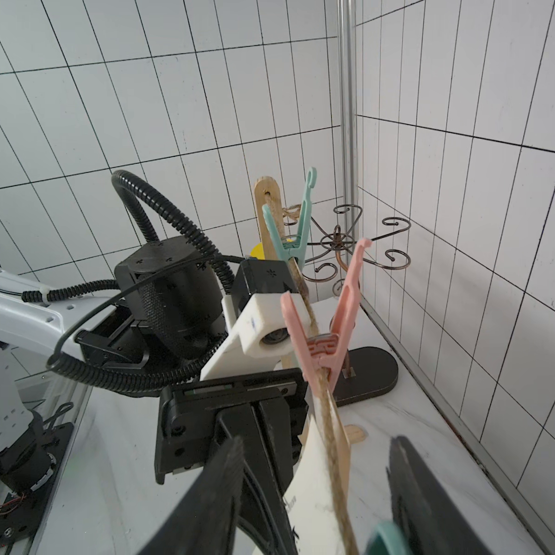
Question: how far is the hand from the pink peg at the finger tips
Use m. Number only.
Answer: 0.051

